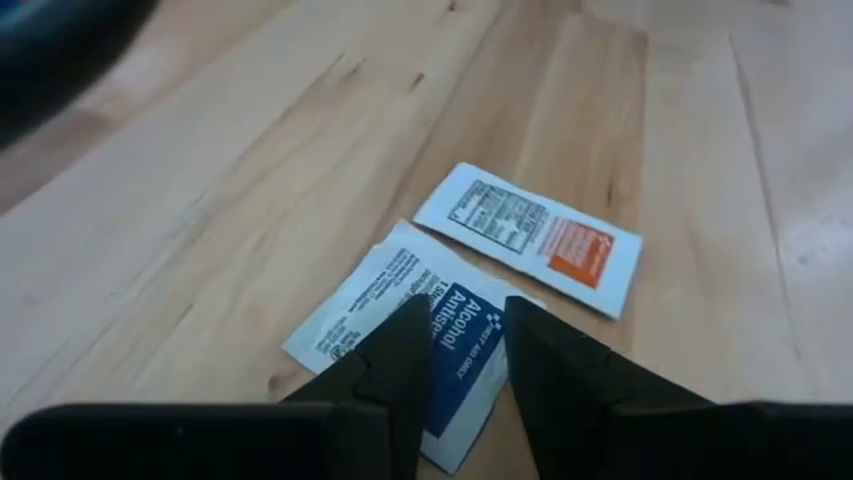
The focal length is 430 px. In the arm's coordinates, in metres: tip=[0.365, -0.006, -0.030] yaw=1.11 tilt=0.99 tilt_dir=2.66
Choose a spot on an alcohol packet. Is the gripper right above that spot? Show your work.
Alcohol packet: pixel (457, 350)
Spot straight below the gripper: (468, 321)
Offset right in the image ≈ -0.003 m
Offset up in the image ≈ -0.007 m
Image right, in the arm's axes = (cos(yaw), sin(yaw)) = (cos(1.11), sin(1.11)) = (0.445, 0.896)
Image up, in the arm's axes = (-sin(yaw), cos(yaw)) = (-0.896, 0.445)
Move = offset right · image right + offset up · image up = -0.003 · (0.445, 0.896) + (-0.007) · (-0.896, 0.445) = (0.005, -0.006) m
Goal = tip + move = (0.365, -0.006) + (0.005, -0.006) = (0.370, -0.012) m
Distance to move = √(0.005² + (-0.006)²) = 0.008 m
Lined up (within 0.02 m)? 0.008 < 0.02, so yes
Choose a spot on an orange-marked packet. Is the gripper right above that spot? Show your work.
Orange-marked packet: pixel (528, 239)
Spot straight below the gripper: (468, 321)
Offset right in the image ≈ 0.019 m
Offset up in the image ≈ 0.027 m
Image right, in the arm's axes = (cos(yaw), sin(yaw)) = (cos(1.11), sin(1.11)) = (0.445, 0.896)
Image up, in the arm's axes = (-sin(yaw), cos(yaw)) = (-0.896, 0.445)
Move = offset right · image right + offset up · image up = 0.019 · (0.445, 0.896) + 0.027 · (-0.896, 0.445) = (-0.016, 0.029) m
Goal = tip + move = (0.365, -0.006) + (-0.016, 0.029) = (0.349, 0.023) m
Distance to move = √((-0.016)² + 0.029²) = 0.033 m
Lined up (within 0.02 m)? 0.033 ≥ 0.02, so no
